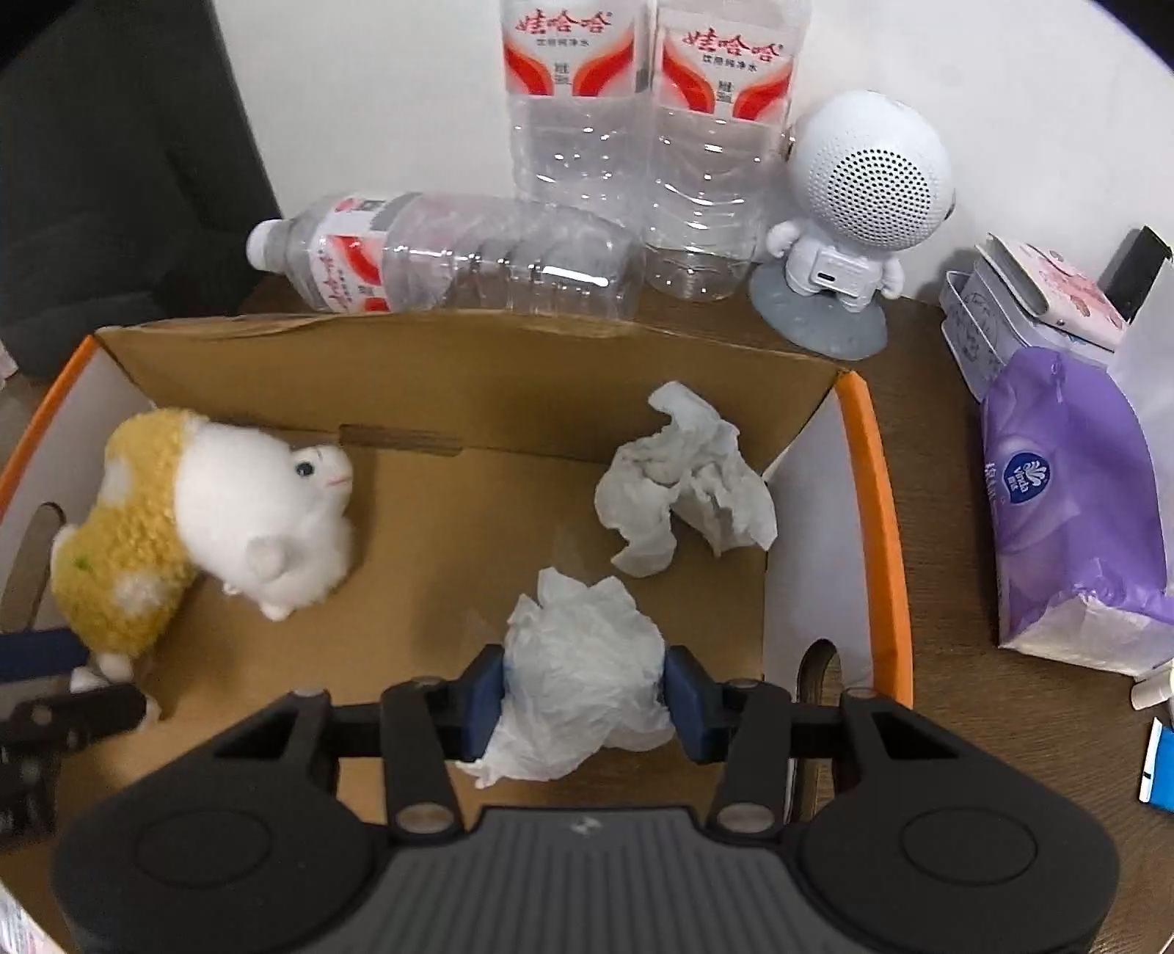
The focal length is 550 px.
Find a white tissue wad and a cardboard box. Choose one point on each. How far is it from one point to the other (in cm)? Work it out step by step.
White tissue wad: pixel (585, 657), depth ≈ 12.7 cm
Cardboard box: pixel (478, 428), depth ≈ 20.8 cm
Gap in the image plane ≈ 8.1 cm
Depth gap = 20.8 - 12.7 = 8.1 cm
Total distance = sqrt(gap in the image plane^2 + depth gap^2) = sqrt(8.1^2 + 8.1^2) = 11.5 cm
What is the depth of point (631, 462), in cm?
18.6
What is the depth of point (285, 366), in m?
0.18
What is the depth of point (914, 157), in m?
0.16
